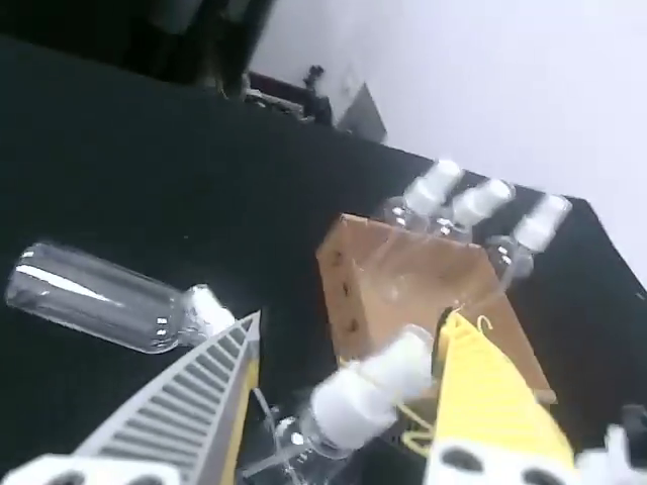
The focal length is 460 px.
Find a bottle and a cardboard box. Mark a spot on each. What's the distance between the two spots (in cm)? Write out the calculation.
Bottle: at (64, 285), depth ≈ 27.6 cm
Cardboard box: at (446, 272), depth ≈ 43.4 cm
Gap across the image ≈ 27.5 cm
Depth gap = 43.4 − 27.6 = 15.8 cm
Distance = √(gap across the image² + depth gap²) = √(27.5² + 15.8²) = 31.7 cm
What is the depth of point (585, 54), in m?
0.773
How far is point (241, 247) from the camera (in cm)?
37.8
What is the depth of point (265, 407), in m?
0.297
